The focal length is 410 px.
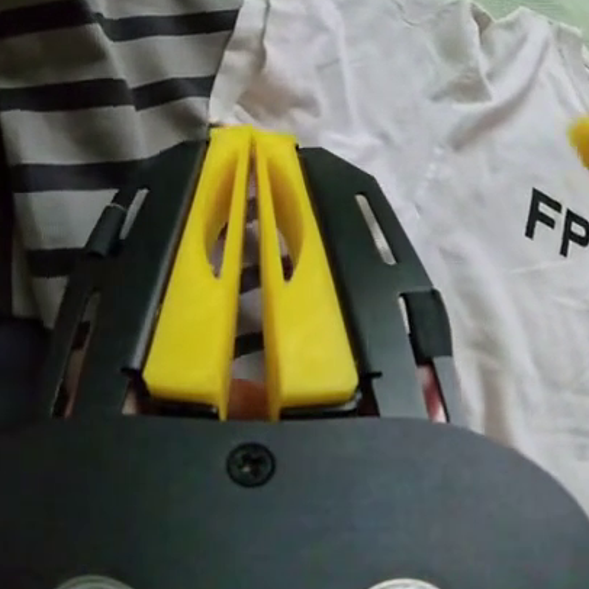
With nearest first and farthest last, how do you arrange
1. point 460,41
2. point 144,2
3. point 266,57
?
point 144,2 → point 266,57 → point 460,41

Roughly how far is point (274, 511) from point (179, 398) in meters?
0.026

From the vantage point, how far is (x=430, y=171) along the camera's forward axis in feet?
0.979

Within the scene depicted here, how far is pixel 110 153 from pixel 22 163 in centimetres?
4.1

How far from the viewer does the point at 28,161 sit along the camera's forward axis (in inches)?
5.85

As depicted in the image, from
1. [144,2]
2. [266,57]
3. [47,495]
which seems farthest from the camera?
[266,57]

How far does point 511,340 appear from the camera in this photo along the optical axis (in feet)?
1.002

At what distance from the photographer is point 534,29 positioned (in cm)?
32.8

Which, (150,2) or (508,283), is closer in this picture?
(150,2)

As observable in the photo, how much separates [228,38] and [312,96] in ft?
0.217

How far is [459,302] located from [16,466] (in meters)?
0.297

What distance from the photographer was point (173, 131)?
192mm

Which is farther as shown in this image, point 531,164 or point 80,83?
point 531,164

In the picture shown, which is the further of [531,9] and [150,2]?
[531,9]

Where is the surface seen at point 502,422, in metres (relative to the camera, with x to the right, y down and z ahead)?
(0.159, 0.109, 0.300)

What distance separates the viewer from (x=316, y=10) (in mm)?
231

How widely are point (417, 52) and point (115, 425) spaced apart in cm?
36.3

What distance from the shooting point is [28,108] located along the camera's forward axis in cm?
14.4

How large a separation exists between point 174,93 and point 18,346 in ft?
0.513

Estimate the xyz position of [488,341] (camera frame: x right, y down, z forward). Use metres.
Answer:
(0.147, 0.043, 0.302)

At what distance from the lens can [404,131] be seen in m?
0.295

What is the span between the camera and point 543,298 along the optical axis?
1.033 ft

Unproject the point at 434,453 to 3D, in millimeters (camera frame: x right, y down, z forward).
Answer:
(21, 25, 60)
